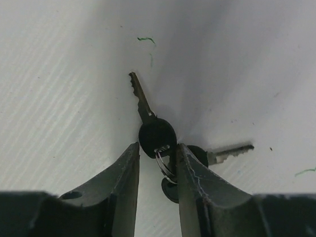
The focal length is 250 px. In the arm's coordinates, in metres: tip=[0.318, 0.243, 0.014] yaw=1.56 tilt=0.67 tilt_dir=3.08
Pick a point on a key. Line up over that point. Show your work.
Key: at (150, 119)
Going straight down, the gripper lands at: (157, 145)
Offset right in the picture ≈ -0.004 m
Offset up in the picture ≈ 0.016 m
Picture right, in the arm's axes = (cos(yaw), sin(yaw)) = (cos(1.56), sin(1.56)) = (0.011, 1.000)
Picture up, in the arm's axes = (-sin(yaw), cos(yaw)) = (-1.000, 0.011)
Move = offset right × picture right + offset up × picture up = -0.004 × (0.011, 1.000) + 0.016 × (-1.000, 0.011) = (-0.016, -0.004) m
Goal = tip + move = (0.318, 0.243) + (-0.016, -0.004) = (0.302, 0.239) m
Length of the move = √((-0.016)² + (-0.004)²) = 0.016 m
Lined up before moving (within 0.02 m)? 0.016 < 0.02, so yes
